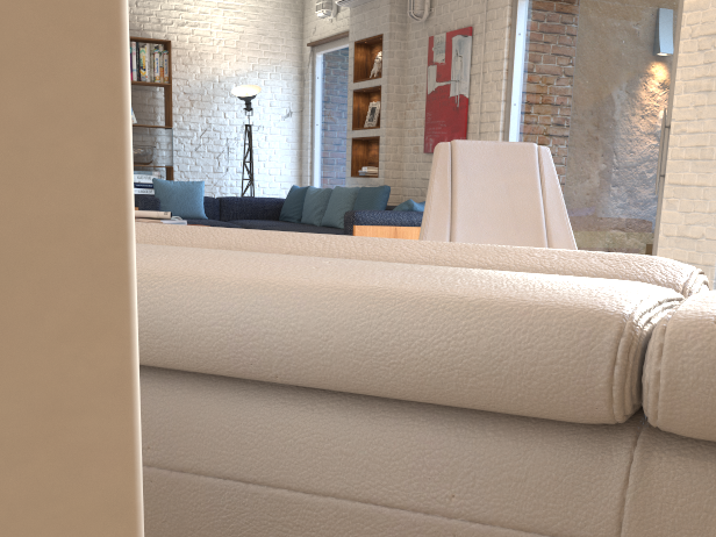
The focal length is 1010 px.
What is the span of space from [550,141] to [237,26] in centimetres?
532

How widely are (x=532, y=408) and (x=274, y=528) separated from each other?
26cm

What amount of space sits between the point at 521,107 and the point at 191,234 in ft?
23.3

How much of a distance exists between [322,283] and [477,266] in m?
0.24

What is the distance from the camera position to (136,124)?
11.2 metres

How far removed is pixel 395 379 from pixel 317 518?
148 millimetres

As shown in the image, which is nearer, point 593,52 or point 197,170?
point 593,52

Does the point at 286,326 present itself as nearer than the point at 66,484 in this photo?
No

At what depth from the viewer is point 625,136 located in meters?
6.86

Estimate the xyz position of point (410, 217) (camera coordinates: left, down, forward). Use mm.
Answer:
(-396, -360, 7759)

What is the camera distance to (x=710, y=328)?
0.70 meters

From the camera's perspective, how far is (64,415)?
429 mm

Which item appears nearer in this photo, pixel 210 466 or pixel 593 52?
pixel 210 466

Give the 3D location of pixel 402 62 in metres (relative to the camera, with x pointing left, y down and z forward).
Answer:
(-0.41, -1.82, 9.71)

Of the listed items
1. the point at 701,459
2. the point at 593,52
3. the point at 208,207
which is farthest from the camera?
the point at 208,207

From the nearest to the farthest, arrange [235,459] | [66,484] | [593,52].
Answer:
[66,484], [235,459], [593,52]

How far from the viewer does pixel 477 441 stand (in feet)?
2.60

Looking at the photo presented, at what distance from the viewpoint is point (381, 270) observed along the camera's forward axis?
34.7 inches

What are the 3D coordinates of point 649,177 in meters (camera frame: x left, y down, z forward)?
(-1.85, -0.57, 6.62)

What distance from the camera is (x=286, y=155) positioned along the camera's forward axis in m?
12.3

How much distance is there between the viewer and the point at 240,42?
39.2ft

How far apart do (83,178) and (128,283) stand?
4cm

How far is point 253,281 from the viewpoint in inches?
34.2
